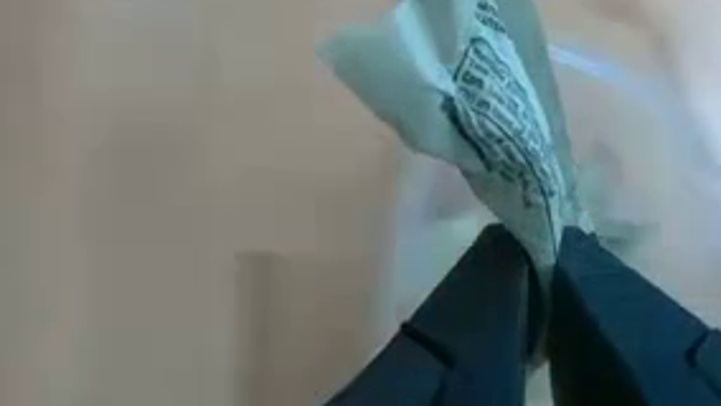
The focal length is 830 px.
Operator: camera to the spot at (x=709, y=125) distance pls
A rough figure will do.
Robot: 0.31 m
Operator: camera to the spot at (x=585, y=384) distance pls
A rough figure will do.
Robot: 0.08 m
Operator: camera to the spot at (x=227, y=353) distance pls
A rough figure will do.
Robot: 0.21 m
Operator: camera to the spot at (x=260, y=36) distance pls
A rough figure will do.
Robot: 0.26 m
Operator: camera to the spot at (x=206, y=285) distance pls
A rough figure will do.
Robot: 0.22 m
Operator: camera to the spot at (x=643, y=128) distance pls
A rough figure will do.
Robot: 0.30 m
